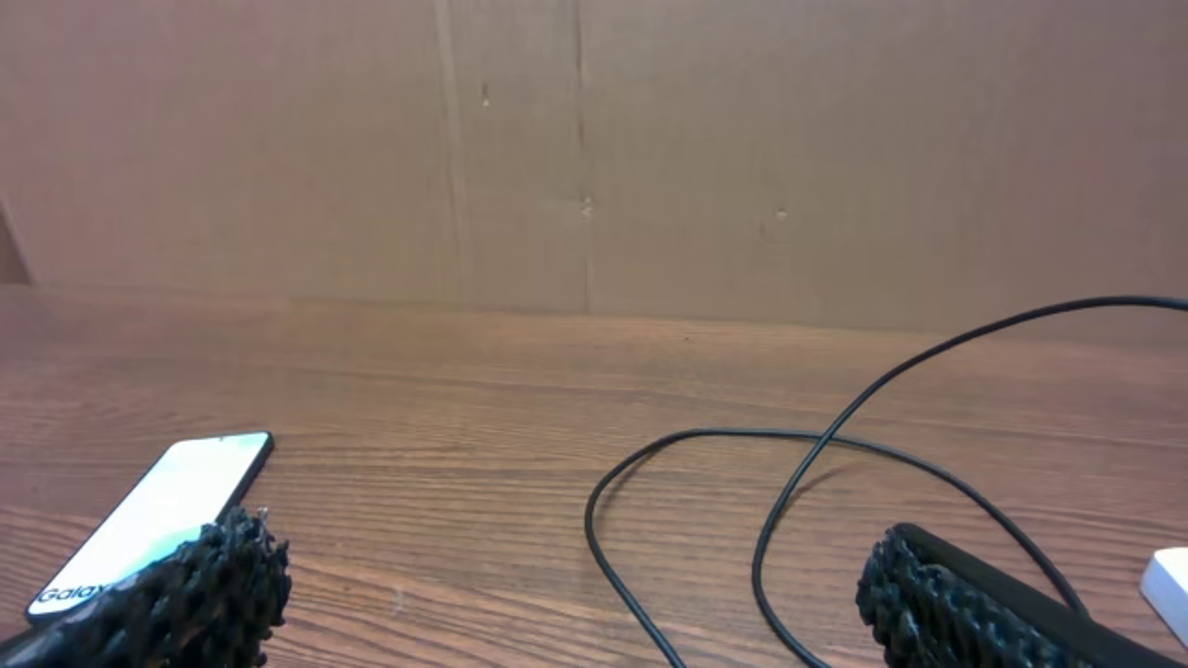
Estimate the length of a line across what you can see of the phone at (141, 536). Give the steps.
Real size: about 15.0 cm
Edges: (71, 607), (244, 434)
Size in pixels = sqrt((244 - 71)^2 + (607 - 434)^2) = 245 px
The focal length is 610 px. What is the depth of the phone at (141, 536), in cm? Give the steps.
Distance from the camera = focal length * real size / size in pixels = 610 * 15.0 / 245 = 37.3 cm
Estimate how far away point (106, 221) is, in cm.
77.9
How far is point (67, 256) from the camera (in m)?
0.820
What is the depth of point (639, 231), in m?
0.612
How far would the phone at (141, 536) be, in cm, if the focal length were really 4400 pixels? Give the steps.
Distance from the camera = focal length * real size / size in pixels = 4400 * 15.0 / 245 = 269.4 cm
